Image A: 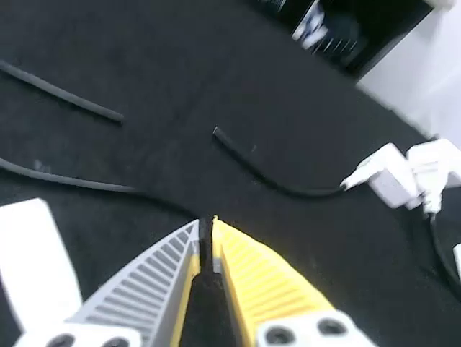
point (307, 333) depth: 3 inches
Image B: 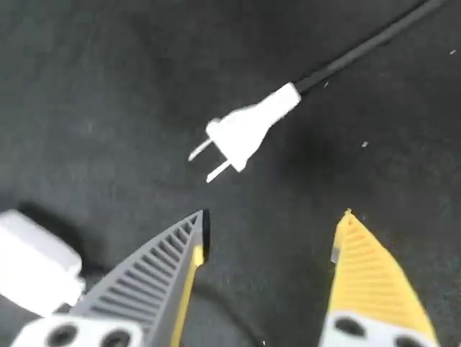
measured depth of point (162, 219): 7 inches
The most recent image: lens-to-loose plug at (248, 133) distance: 5 inches
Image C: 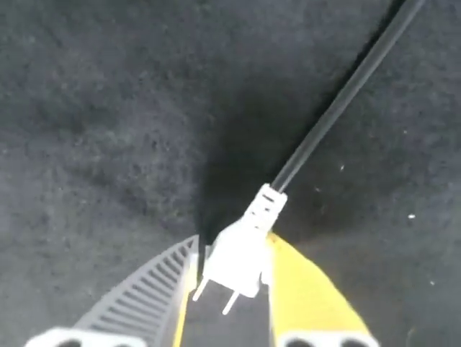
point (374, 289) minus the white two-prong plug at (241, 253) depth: 1 inch
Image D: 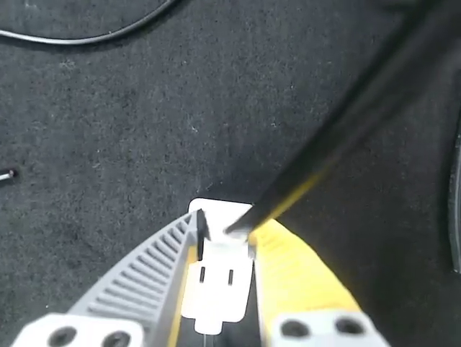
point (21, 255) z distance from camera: 6 inches
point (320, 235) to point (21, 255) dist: 5 inches
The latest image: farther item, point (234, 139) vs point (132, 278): point (234, 139)
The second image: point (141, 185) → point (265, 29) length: 4 inches
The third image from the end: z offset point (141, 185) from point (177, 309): 3 inches
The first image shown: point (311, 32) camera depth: 31 inches
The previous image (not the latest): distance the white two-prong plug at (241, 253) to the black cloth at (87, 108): 3 inches
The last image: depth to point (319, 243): 6 inches
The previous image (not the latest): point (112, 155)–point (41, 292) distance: 3 inches
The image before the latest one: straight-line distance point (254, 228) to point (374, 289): 3 inches
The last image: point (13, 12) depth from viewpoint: 6 inches
